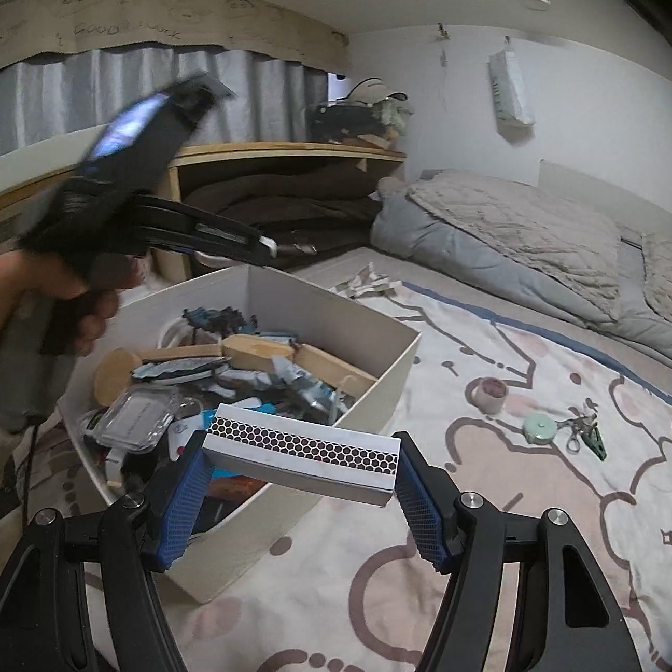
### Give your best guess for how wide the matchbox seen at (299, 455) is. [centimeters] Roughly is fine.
2 centimeters

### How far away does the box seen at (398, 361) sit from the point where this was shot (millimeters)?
269 millimeters

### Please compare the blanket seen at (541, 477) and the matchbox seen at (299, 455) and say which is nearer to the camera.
the matchbox

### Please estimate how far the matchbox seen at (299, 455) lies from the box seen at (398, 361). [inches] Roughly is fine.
8 inches

